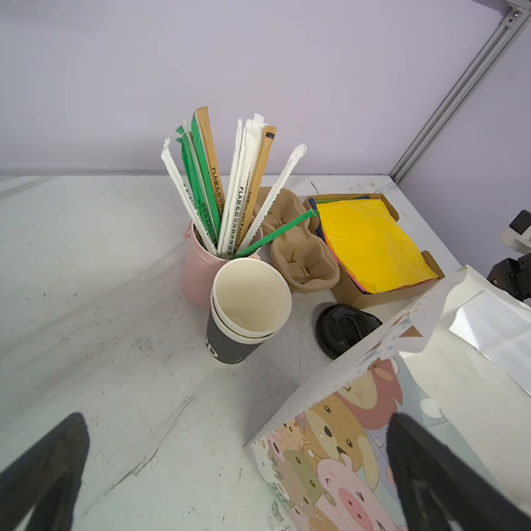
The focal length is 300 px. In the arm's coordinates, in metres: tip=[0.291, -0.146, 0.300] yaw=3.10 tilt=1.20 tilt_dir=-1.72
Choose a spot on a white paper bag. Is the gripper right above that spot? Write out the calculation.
White paper bag: pixel (513, 390)
Where the gripper would land: (169, 506)
Gap right in the image ~ 0.228 m
Gap up in the image ~ 0.053 m
Image right, in the arm's axes = (cos(yaw), sin(yaw)) = (cos(3.10), sin(3.10)) = (-0.999, 0.042)
Image up, in the arm's axes = (-sin(yaw), cos(yaw)) = (-0.042, -0.999)
Move = gap right * image right + gap up * image up = 0.228 * (-0.999, 0.042) + 0.053 * (-0.042, -0.999) = (-0.230, -0.043) m
New position = tip + move = (0.291, -0.146) + (-0.230, -0.043) = (0.061, -0.189) m
Distance to move = sqrt((-0.230)**2 + (-0.043)**2) = 0.234 m
Lined up (within 0.02 m)? 0.234 >= 0.02, so no
